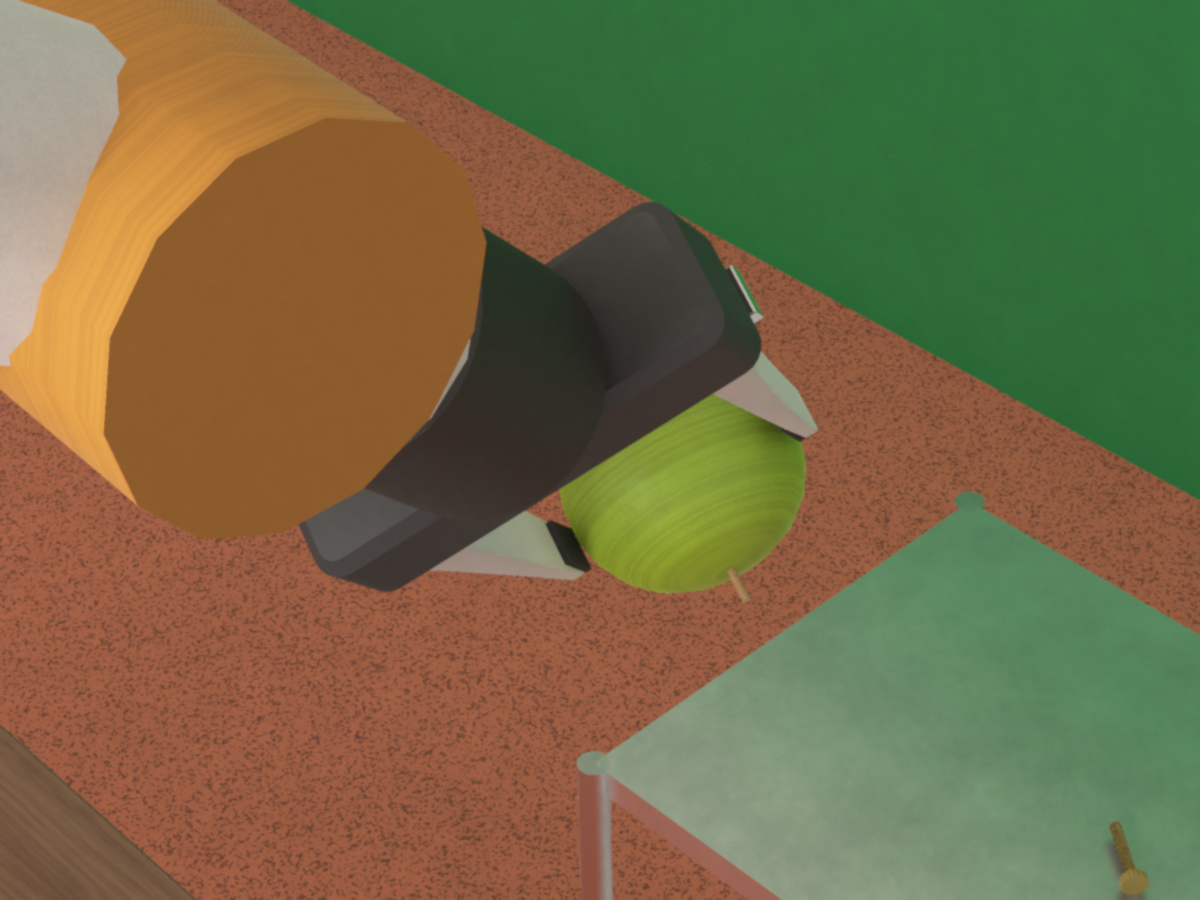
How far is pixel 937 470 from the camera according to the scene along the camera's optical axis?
110.52 inches

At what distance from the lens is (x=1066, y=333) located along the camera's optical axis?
2796mm

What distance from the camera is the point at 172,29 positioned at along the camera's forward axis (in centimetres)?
48.4

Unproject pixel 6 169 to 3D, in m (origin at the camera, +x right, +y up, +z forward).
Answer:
(-0.097, 0.046, 0.450)

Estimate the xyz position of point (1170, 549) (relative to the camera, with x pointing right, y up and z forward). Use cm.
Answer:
(56.0, -9.8, 270.5)

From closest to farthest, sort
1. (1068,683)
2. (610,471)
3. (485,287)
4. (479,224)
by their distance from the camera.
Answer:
1. (479,224)
2. (485,287)
3. (610,471)
4. (1068,683)

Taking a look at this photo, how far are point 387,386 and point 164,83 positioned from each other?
70mm

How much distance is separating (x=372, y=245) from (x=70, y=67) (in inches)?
2.35

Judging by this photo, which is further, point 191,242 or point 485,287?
point 485,287

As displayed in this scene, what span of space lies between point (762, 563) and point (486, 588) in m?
0.27

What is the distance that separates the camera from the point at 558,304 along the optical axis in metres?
0.60

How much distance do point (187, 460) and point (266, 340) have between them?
25 millimetres

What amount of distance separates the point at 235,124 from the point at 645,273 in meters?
0.18

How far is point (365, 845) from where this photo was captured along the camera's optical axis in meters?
2.41

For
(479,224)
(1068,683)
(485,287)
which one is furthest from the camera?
(1068,683)

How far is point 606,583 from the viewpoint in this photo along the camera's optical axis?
2678 mm

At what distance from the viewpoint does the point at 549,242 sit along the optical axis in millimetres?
3142

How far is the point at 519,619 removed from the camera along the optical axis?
103.89 inches

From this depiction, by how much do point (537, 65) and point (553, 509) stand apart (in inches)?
27.83

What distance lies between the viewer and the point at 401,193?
1.576 feet

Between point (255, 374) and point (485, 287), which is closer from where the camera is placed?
point (255, 374)

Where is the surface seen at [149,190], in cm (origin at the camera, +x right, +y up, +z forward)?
(-7.4, 4.3, 45.4)

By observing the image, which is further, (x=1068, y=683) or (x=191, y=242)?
(x=1068, y=683)
